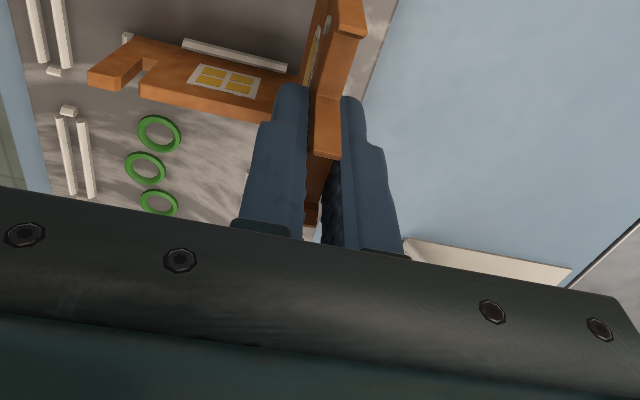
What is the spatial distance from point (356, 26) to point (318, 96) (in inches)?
1.02

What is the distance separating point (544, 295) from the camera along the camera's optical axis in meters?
0.074

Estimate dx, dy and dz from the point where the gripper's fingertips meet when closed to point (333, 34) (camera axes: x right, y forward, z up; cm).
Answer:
(0.5, -3.6, 1.4)

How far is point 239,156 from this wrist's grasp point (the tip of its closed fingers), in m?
0.188

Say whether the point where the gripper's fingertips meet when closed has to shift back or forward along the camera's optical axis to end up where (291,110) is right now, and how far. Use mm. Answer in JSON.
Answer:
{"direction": "back", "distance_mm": 24}

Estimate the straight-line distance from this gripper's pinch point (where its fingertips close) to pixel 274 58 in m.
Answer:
0.142

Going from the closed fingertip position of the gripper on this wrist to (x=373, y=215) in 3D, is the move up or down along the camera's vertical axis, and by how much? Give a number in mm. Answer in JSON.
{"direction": "down", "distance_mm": 35}

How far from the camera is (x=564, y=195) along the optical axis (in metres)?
0.374

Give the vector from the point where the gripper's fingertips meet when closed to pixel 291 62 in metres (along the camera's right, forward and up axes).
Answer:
(-0.018, 0.126, 0.061)

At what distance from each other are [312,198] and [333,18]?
0.174ft

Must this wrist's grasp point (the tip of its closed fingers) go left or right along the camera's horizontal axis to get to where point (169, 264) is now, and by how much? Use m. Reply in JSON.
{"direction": "left", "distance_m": 0.020}

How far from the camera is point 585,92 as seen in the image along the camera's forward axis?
307mm

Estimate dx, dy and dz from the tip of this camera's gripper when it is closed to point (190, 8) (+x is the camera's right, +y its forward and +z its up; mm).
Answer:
(-79, 104, 87)

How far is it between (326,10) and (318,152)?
68 mm

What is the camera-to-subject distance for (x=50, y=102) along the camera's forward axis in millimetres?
297

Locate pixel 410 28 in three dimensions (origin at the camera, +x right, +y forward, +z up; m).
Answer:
(0.061, 0.277, 0.116)

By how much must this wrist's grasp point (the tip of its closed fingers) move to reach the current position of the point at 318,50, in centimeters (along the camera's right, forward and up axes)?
(0.1, -0.4, 2.2)

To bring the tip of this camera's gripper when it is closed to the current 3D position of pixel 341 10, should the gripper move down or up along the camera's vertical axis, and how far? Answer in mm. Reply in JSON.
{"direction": "up", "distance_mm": 20}

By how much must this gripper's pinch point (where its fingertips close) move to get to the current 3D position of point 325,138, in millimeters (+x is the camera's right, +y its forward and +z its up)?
(3, -40, -15)

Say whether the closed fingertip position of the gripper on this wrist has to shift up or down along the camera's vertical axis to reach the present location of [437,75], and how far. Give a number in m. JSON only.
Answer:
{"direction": "up", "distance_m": 0.060}
